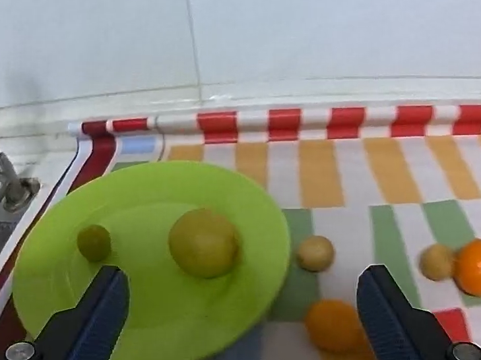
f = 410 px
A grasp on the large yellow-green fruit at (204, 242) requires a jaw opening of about 5 cm.
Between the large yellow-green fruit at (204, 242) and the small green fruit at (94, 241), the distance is 10 cm.
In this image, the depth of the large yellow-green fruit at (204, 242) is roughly 27 cm.
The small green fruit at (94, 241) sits 30 cm from the camera.
